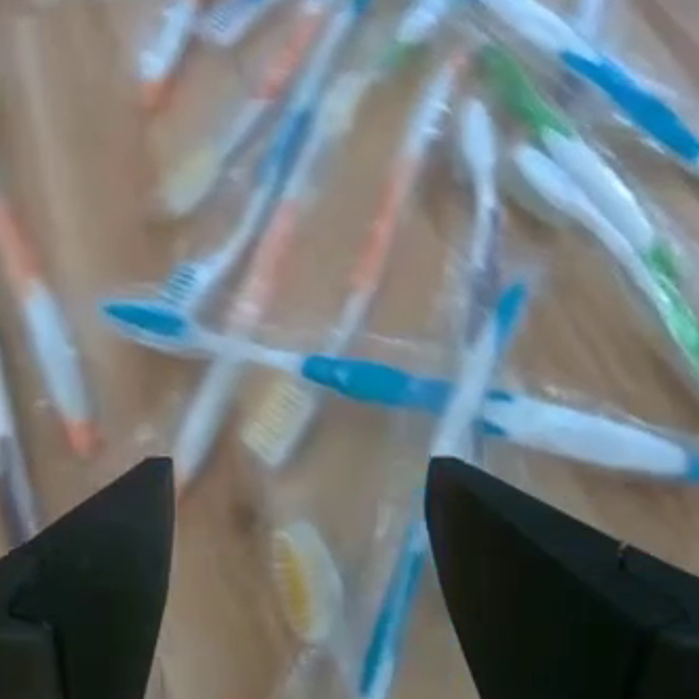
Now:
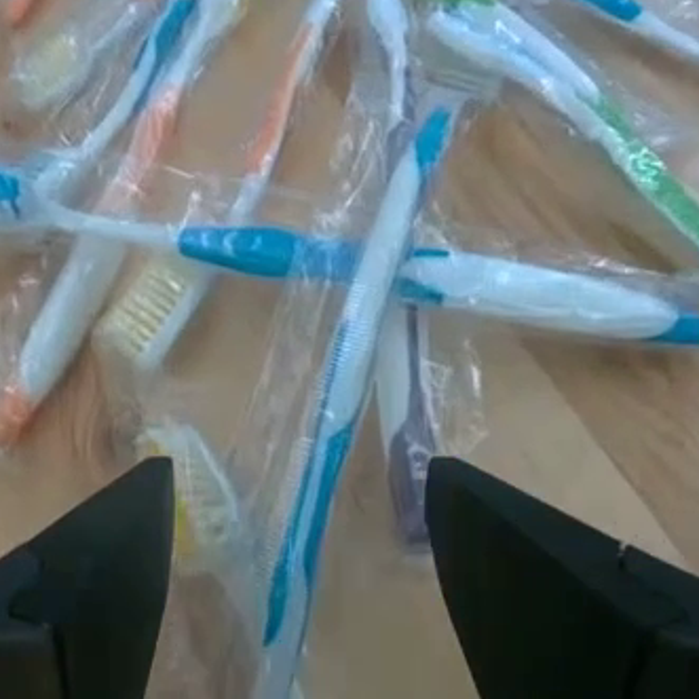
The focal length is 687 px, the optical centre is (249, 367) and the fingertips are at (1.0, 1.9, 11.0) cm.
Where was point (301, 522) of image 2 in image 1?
[393, 608]
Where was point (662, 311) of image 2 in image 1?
[679, 455]
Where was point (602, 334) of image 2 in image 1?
[631, 474]
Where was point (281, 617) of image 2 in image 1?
[373, 679]
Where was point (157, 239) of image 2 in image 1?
[285, 364]
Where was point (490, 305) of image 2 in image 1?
[545, 445]
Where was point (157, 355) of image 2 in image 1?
[284, 461]
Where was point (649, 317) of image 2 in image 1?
[668, 460]
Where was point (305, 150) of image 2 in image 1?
[401, 277]
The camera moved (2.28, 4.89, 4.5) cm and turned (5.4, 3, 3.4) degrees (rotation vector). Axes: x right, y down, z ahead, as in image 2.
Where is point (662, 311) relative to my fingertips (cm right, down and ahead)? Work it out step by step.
Match in image 1: (679, 455)
Lens distortion: small
With the camera's turn undone = (679, 455) rotated by (-5.4, -3, -3.4) degrees = (643, 494)
Shift in y = 494 - 311 = 183 px
Pixels from centre = 494 - 367 = 127 px
Depth = (focal length * move down - pixels from centre * move ahead) / shift = (687 * 4.89 - 127 * 4.5) / 183 = (3359.43 - 571.5) / 183 = 2787.93 / 183 = 15.2 cm
Right of the camera = (x - centre x) * depth / focal length = (662 - 249) * 15.2 / 687 = 9.1 cm
Down from the camera = (y - centre y) * depth / focal length = (311 - 367) * 15.2 / 687 = -1.2 cm
From the fingertips = (right, down, depth) - fingertips = (9.1, -1.2, 15.2) - (1.0, 1.9, 11.0) = (8.1, -3.1, 4.2) cm
If I closed now, would that point be between the fingertips? no
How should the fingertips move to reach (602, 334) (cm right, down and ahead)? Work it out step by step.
Match in image 1: (631, 474)
Lens distortion: small
With the camera's turn undone = (631, 474) rotated by (-5.4, -3, -3.4) degrees = (599, 516)
Shift in y = 516 - 334 = 182 px
Pixels from centre = 516 - 367 = 149 px
Depth = (focal length * move down - pixels from centre * move ahead) / shift = (687 * 4.89 - 149 * 4.5) / 182 = (3359.43 - 670.5) / 182 = 2688.93 / 182 = 14.8 cm
Right of the camera = (x - centre x) * depth / focal length = (602 - 249) * 14.8 / 687 = 7.6 cm
Down from the camera = (y - centre y) * depth / focal length = (334 - 367) * 14.8 / 687 = -0.7 cm
From the fingertips = (right, down, depth) - fingertips = (7.6, -0.7, 14.8) - (1.0, 1.9, 11.0) = (6.6, -2.6, 3.8) cm
If I closed now, would that point be between the fingertips? no
